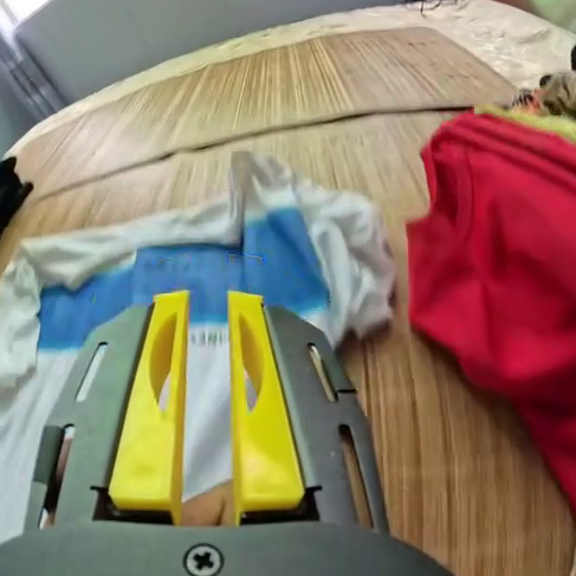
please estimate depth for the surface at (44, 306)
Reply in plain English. In camera coordinates, the surface at (44, 306) has a depth of 46.3 cm.
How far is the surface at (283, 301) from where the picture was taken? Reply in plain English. Looking through the camera, the surface at (283, 301) is about 35.7 cm away.
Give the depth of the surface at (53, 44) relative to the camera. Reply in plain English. The estimated depth of the surface at (53, 44) from the camera is 155.1 cm.
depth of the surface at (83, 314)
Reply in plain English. The distance between the lens and the surface at (83, 314) is 43.6 cm.
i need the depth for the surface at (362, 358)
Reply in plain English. From the lens, the surface at (362, 358) is about 32.9 cm away.
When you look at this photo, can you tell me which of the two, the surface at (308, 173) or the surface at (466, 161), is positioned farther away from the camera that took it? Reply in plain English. For the surface at (308, 173) versus the surface at (466, 161), the deeper object is the surface at (308, 173).
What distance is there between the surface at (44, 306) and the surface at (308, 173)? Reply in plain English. In the real scene, the surface at (44, 306) and the surface at (308, 173) are separated by 50.0 cm, point to point.
